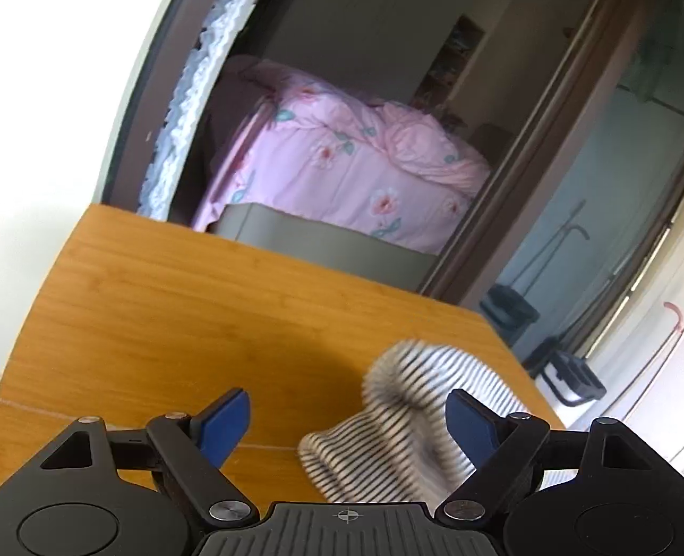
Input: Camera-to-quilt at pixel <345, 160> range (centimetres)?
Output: 127.8cm.
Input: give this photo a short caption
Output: striped cloth on a wooden tabletop
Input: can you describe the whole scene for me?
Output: a gripper with blue-padded fingers is over a wooden surface with a crumpled striped cloth on it. behind it, a dark-framed opening shows a bed with pink flowered bedding. off to the right there are dustpan-like items with long handles near a pale wall.
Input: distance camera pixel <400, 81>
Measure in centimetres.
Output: 322.8cm.
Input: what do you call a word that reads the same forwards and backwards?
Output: a palindrome
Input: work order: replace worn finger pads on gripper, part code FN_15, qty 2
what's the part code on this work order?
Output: FN_15
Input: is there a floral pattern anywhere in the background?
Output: yes, there is
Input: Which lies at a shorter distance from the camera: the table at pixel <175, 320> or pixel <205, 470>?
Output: Pixel <205, 470>.
